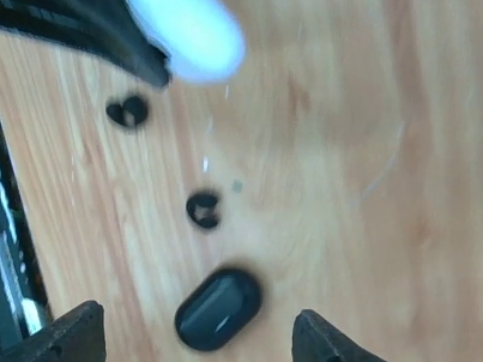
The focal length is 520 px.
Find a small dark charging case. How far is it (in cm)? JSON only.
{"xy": [221, 306], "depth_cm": 32.4}
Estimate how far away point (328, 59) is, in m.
0.301
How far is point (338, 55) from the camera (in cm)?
30.0
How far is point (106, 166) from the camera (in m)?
0.345
